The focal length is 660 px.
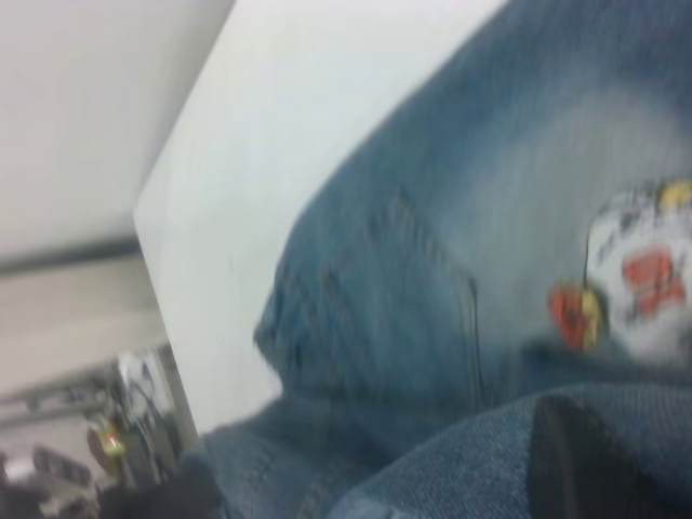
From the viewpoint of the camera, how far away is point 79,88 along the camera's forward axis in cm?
59.5

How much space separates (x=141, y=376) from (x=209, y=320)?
119.9 centimetres

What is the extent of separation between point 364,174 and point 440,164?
0.07m

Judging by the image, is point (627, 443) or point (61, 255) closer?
point (627, 443)

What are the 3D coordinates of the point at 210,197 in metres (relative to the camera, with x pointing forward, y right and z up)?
(0.647, -0.127, 0.067)

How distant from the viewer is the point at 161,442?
1.75 metres

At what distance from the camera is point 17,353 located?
38.73 inches

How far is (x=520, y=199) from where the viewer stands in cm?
28.2

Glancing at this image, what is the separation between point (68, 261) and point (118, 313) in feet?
0.41

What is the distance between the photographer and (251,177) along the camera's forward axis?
553 mm

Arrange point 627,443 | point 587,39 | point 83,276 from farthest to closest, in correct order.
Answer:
point 83,276 → point 587,39 → point 627,443

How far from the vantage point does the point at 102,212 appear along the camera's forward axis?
2.922ft

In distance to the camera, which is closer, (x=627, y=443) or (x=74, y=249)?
(x=627, y=443)

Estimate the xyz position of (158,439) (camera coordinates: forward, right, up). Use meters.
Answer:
(1.779, -0.488, -0.469)

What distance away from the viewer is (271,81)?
0.49 m

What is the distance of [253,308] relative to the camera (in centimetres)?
61.4

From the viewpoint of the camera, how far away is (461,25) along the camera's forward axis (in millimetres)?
316

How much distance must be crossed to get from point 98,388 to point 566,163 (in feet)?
7.60

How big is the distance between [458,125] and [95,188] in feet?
2.03

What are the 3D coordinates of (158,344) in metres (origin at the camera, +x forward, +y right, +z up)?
(1.062, -0.292, -0.128)

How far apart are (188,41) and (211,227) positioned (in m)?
0.18

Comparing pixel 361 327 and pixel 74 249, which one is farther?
pixel 74 249

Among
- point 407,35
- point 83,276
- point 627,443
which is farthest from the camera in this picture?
point 83,276
